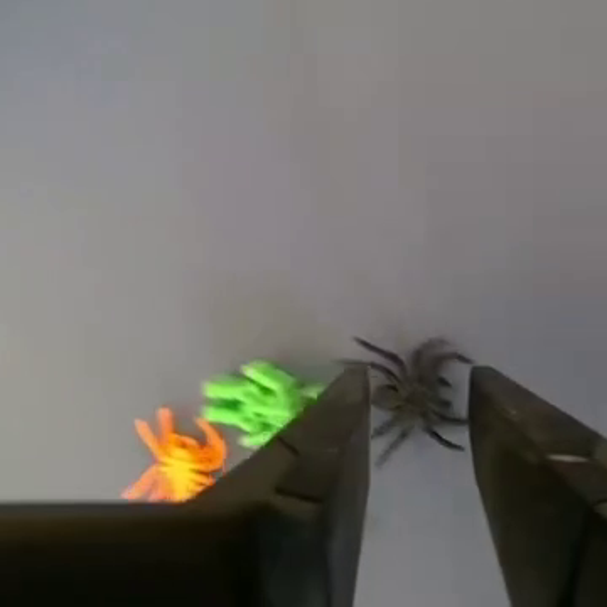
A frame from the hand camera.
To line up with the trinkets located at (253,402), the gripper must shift left.
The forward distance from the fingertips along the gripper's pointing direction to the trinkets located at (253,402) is 18 millimeters.
